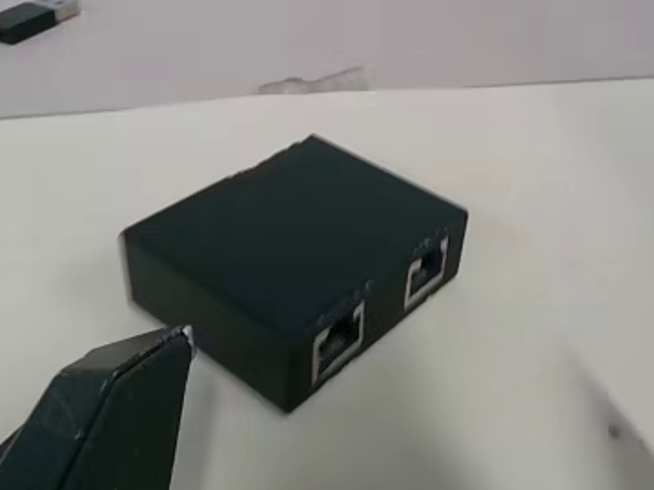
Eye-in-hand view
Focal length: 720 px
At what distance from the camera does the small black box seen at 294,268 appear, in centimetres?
13.0 centimetres
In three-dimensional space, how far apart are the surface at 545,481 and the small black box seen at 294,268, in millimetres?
56 millimetres
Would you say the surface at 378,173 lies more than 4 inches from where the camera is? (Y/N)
Y
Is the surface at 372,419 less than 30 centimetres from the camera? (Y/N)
Y
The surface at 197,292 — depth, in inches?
5.0 inches
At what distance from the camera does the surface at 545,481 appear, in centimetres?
11.2 centimetres
